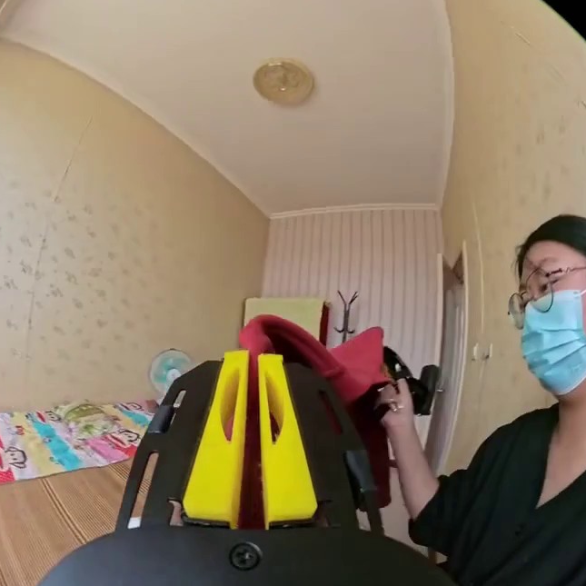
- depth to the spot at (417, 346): 283.1 centimetres.
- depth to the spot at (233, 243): 338.0 centimetres.
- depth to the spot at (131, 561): 2.6 centimetres.
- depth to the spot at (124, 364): 183.2 centimetres.
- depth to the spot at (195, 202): 279.5 centimetres.
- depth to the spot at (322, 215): 369.3 centimetres.
